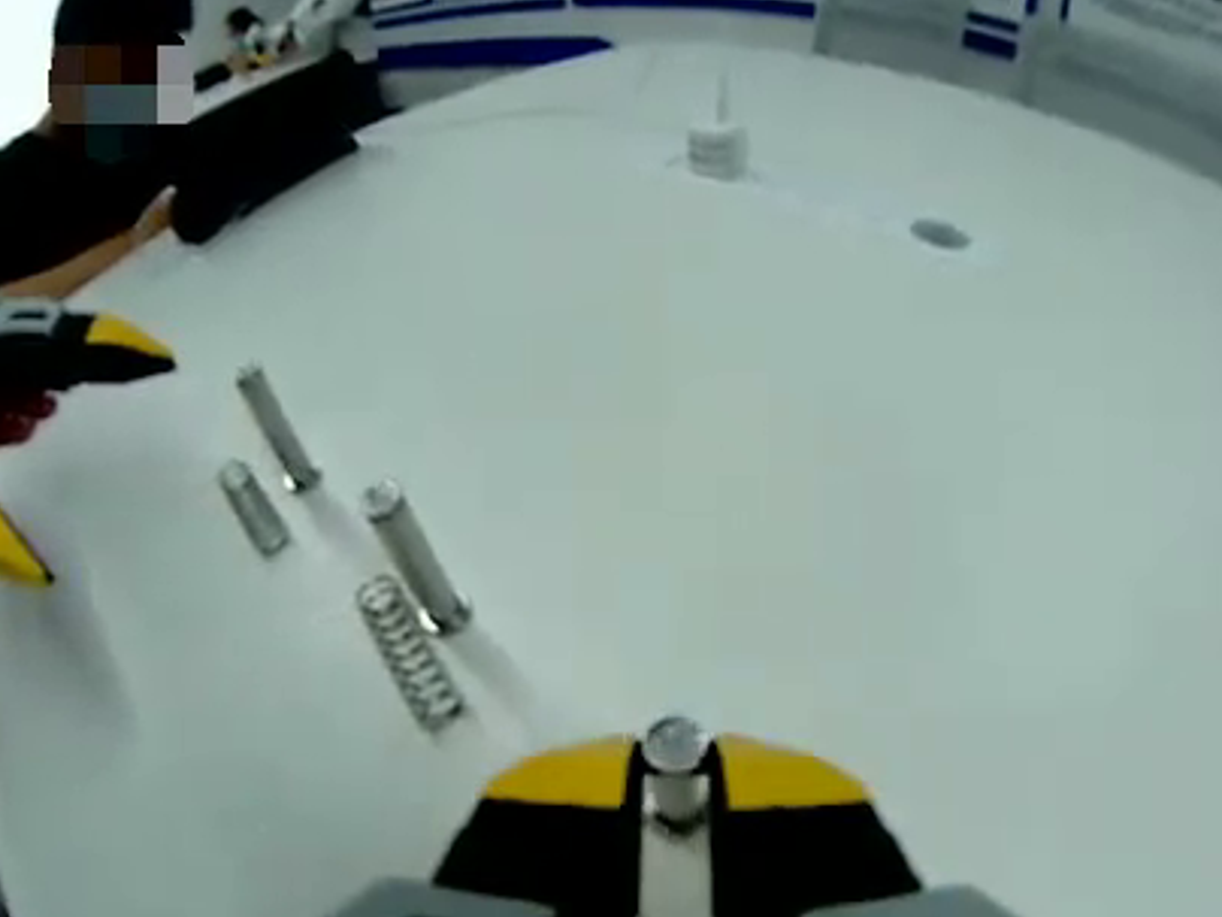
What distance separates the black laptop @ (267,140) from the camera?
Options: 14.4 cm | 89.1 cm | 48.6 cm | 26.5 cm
48.6 cm
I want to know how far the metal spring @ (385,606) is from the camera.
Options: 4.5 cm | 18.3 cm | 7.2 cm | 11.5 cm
18.3 cm
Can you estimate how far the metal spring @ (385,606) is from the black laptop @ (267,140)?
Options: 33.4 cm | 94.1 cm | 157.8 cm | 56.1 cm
56.1 cm
